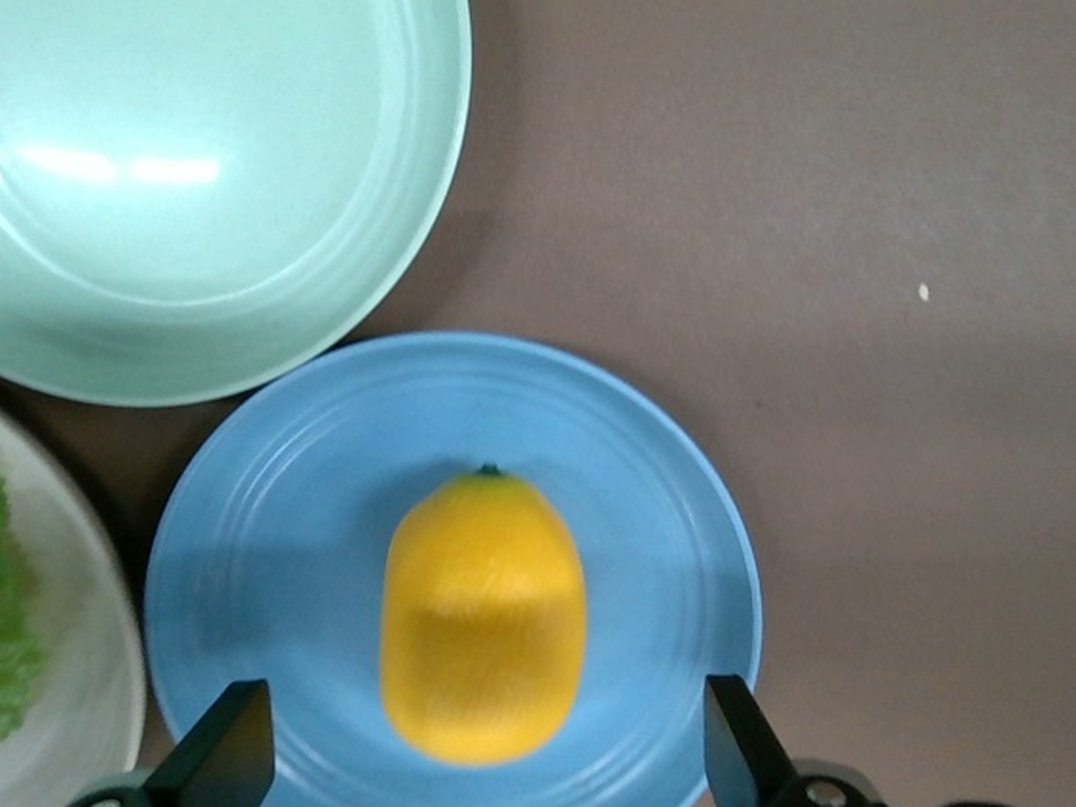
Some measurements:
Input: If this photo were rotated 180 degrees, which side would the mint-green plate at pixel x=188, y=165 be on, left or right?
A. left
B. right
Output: B
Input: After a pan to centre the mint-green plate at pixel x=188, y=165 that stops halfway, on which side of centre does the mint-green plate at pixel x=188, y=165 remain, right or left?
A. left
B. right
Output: A
